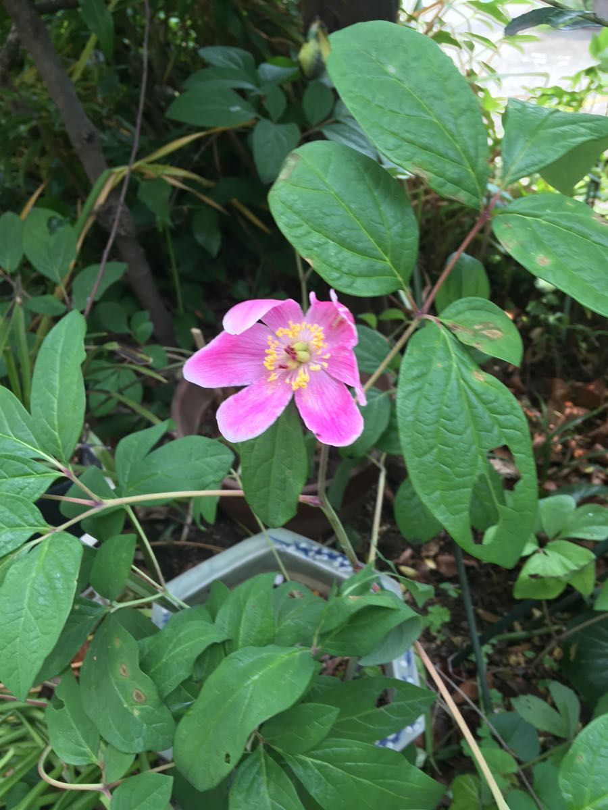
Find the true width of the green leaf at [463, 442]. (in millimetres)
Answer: 57 millimetres.
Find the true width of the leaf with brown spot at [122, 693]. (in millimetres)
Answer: 37 millimetres.
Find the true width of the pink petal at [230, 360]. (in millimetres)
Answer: 29 millimetres.
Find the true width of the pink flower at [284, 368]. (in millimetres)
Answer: 87 millimetres.
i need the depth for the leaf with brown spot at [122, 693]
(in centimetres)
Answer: 40.2 centimetres.
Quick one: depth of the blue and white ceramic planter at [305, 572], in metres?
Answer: 0.707 metres.
